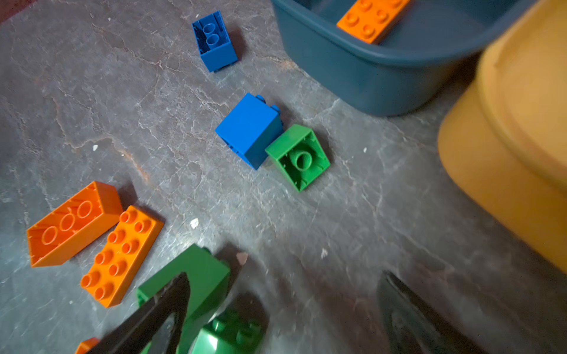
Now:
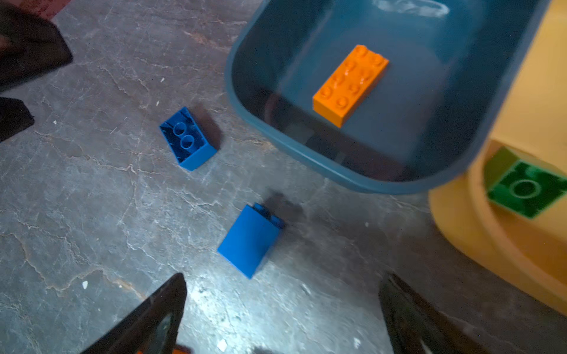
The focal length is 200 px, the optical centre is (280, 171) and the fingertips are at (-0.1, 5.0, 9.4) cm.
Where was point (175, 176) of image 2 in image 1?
[194, 76]
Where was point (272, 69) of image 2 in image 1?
out of view
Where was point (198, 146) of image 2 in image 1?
[220, 43]
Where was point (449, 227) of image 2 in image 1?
[455, 158]
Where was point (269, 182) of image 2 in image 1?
[278, 95]
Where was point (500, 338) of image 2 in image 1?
[483, 288]
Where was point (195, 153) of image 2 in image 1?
[216, 48]
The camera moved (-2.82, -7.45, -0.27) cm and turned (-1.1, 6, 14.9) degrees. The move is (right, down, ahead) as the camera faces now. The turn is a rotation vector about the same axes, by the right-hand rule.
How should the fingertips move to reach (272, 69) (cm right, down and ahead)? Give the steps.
Match in image 1: out of view, so can't triangulate
Estimated depth ≈ 19.0 cm
Right of the camera ≈ -0.7 cm
Down from the camera ≈ -9.1 cm
Offset = (right, down, depth) - fingertips = (-0.7, -9.1, 19.0) - (-0.1, 5.0, 9.4) = (-0.6, -14.1, 9.6) cm
Between the fingers? no
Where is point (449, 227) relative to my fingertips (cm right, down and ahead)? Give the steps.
Match in image 1: (455, 158)
Lens distortion: small
Without the rotation = (455, 158) rotated by (1.1, -6, -14.9) degrees = (413, 117)
Parallax in y = 117 - 227 = -110 px
Pixels from centre = 117 - 171 = -54 px
Depth = (focal length × move down - pixels from centre × move ahead) / parallax = (200 × (-7.45) - (-54) × (-0.27)) / (-110) = (-1490 - 14.58) / (-110) = -1504.58 / (-110) = 13.7 cm
Right of the camera ≈ 11.7 cm
Down from the camera ≈ 3.5 cm
Offset = (right, down, depth) - fingertips = (11.7, 3.5, 13.7) - (-0.1, 5.0, 9.4) = (11.8, -1.5, 4.3) cm
Between the fingers? no
